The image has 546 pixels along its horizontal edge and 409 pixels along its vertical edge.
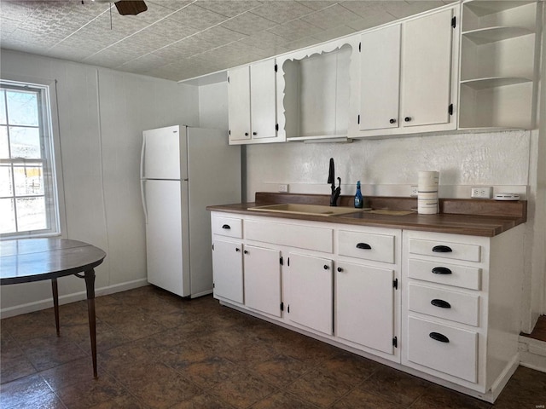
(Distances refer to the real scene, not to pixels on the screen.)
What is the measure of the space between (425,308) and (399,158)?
3.93 ft

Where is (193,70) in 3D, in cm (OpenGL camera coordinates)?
(-79, 133, -383)

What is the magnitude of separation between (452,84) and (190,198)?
7.75ft

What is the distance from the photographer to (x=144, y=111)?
409cm

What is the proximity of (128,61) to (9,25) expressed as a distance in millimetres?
1033

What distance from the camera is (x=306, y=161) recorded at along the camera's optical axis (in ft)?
11.5

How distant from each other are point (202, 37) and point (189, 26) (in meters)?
0.21

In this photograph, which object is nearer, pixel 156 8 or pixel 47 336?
pixel 156 8

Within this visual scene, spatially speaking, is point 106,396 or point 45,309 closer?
point 106,396

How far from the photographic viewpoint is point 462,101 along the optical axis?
7.63 feet

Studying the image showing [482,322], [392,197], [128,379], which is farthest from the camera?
[392,197]

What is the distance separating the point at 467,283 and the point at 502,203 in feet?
2.33

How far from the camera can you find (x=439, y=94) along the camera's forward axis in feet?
7.76

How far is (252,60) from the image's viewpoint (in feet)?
11.5

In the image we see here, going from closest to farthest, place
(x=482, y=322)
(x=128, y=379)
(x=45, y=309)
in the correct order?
(x=482, y=322), (x=128, y=379), (x=45, y=309)

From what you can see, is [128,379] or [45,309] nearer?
[128,379]

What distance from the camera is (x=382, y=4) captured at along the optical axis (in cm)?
231

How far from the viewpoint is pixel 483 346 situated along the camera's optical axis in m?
1.94

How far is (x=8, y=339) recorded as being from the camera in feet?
9.43

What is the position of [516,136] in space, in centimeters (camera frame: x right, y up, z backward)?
(150, 42, -237)

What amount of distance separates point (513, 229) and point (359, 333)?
3.57 ft

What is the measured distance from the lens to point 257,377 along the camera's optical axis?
7.61ft

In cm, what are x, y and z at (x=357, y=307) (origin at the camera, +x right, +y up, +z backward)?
(53, -65, -244)
